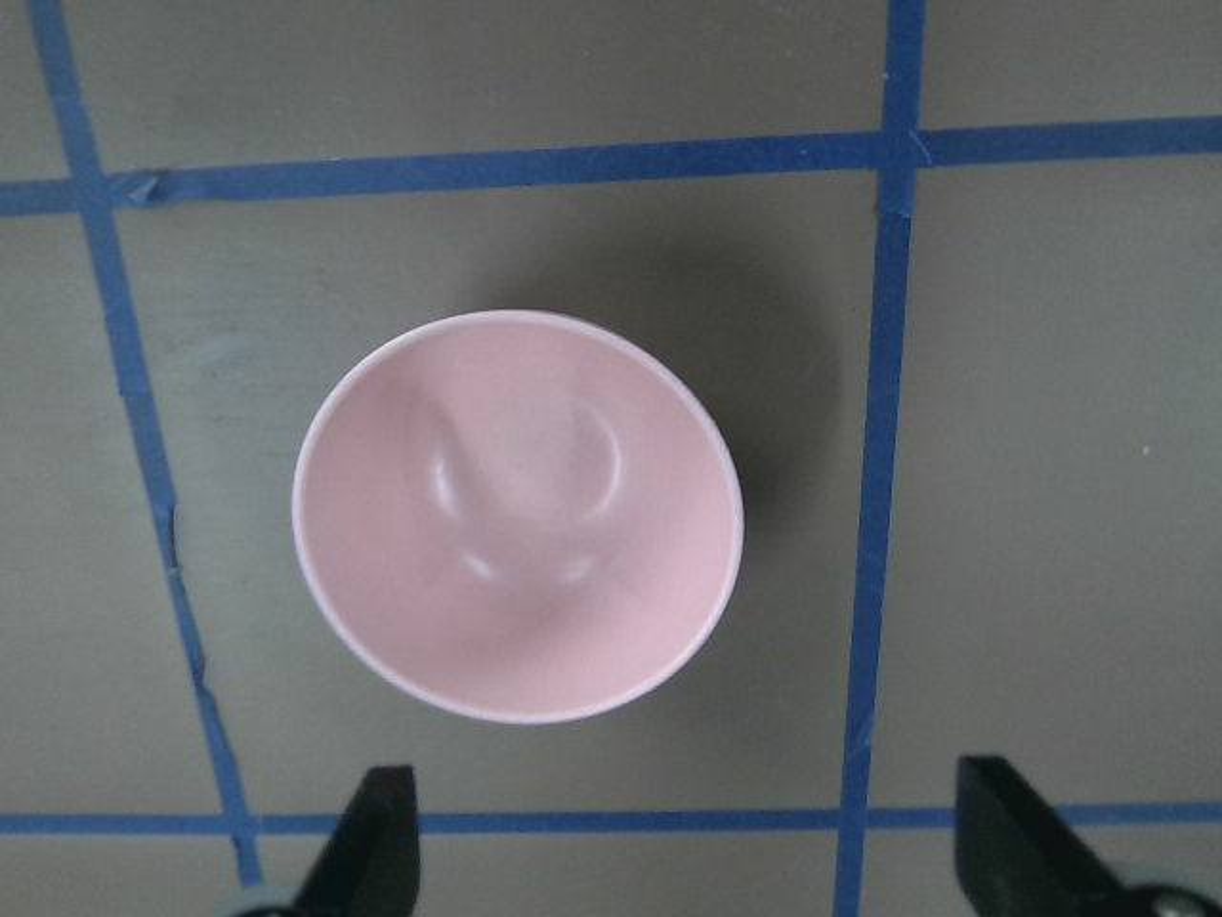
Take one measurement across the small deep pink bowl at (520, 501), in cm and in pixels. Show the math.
Physical size: about 11.9 cm
Edges: (293, 517), (741, 517)
Size in pixels = 741 - 293 = 448 px
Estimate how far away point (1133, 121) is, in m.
0.243
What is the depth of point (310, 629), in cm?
31.4
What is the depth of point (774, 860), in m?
0.340
